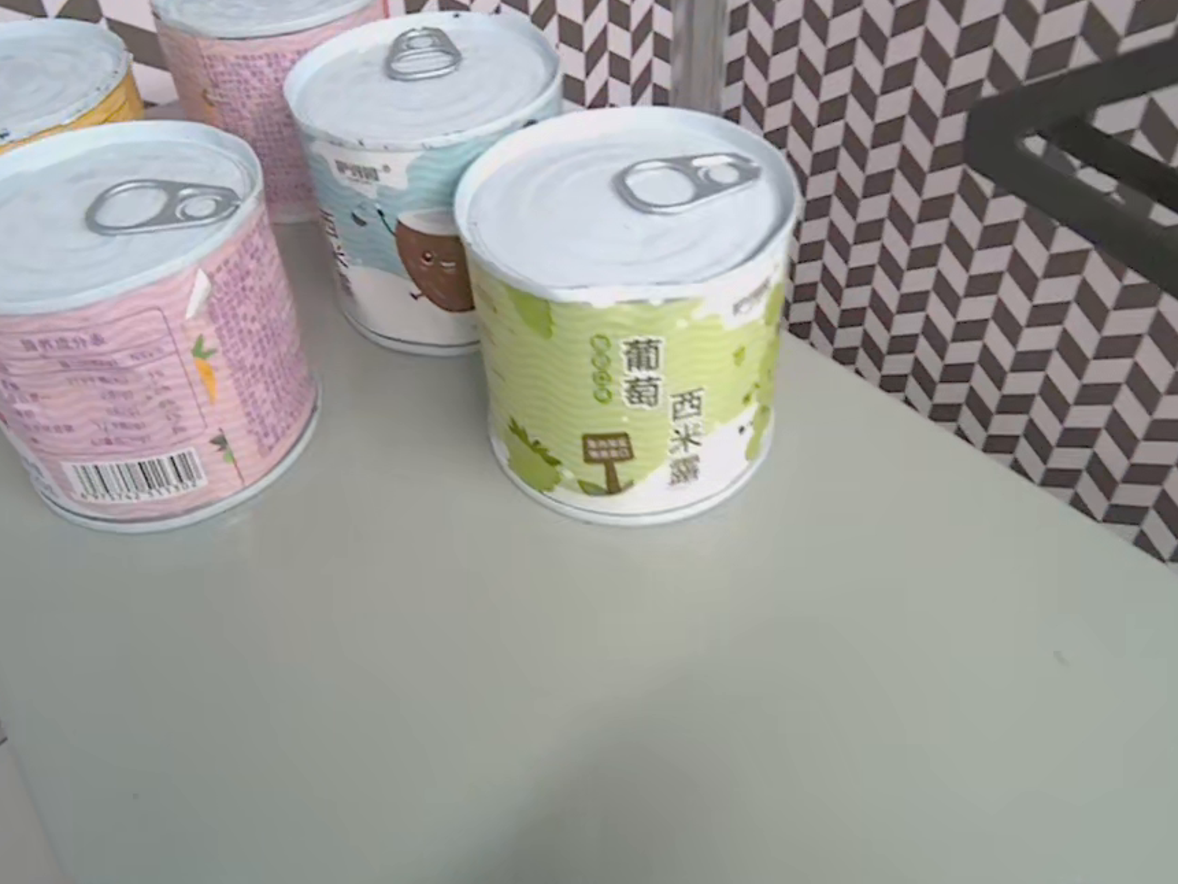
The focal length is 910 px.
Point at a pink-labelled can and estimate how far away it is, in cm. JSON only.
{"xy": [97, 266], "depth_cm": 19.3}
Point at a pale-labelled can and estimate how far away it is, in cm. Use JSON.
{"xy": [426, 84], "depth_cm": 25.0}
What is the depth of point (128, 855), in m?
0.167
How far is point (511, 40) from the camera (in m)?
0.266
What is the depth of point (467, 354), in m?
0.266
